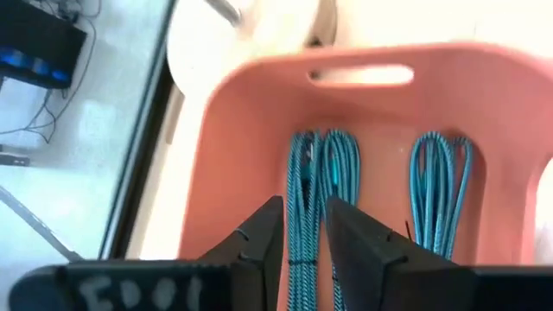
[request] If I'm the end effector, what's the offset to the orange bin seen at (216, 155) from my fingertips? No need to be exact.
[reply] 0.04 m to the left, 0.00 m up, 0.05 m forward
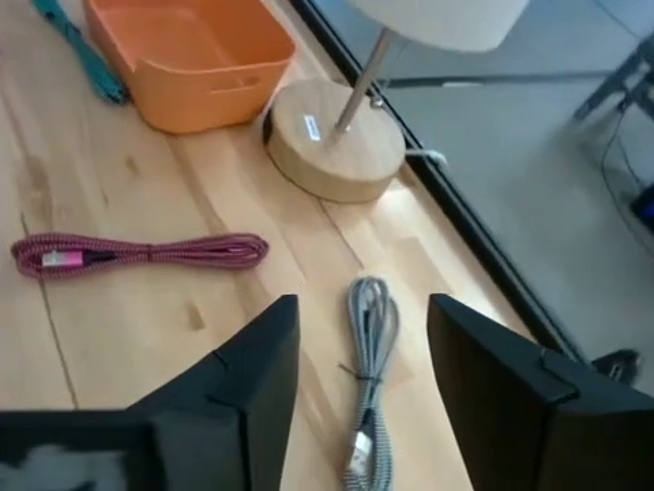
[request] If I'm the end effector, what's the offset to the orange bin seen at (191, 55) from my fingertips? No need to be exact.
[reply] 0.16 m to the left, 0.08 m up, 0.40 m forward
